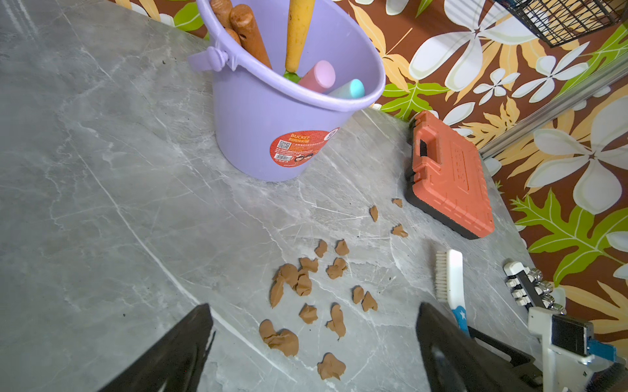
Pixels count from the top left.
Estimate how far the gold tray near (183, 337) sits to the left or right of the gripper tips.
I can't answer that: there isn't a gold tray in the photo.
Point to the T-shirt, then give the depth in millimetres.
No T-shirt in view, so I can't say.
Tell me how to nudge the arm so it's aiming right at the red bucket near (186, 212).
I can't spot any red bucket.
